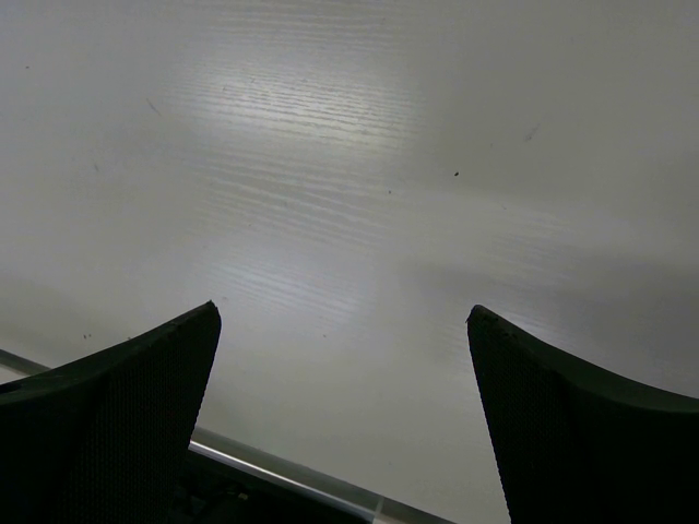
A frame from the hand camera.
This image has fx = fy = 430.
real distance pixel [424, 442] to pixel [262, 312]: 144 mm
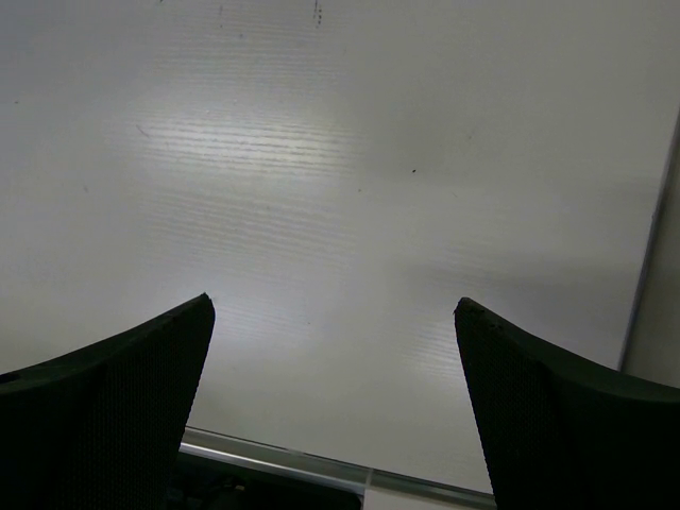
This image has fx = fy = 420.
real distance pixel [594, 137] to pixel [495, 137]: 61 mm
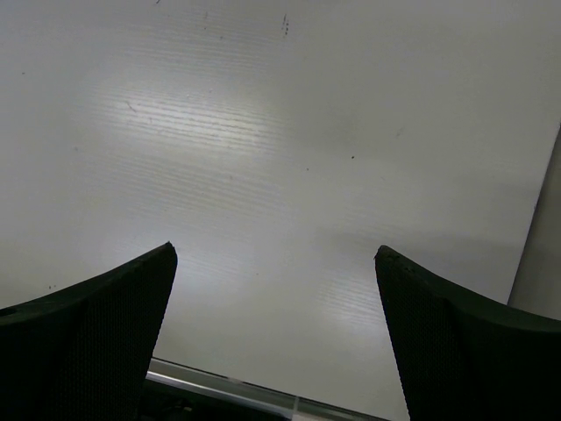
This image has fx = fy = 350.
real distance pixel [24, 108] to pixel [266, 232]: 273 mm
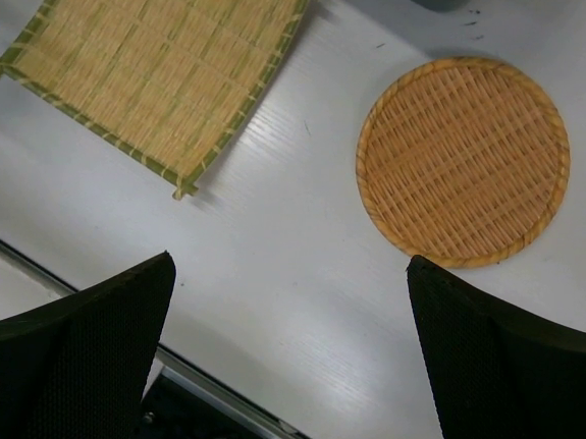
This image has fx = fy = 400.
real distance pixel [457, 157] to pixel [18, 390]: 338 mm
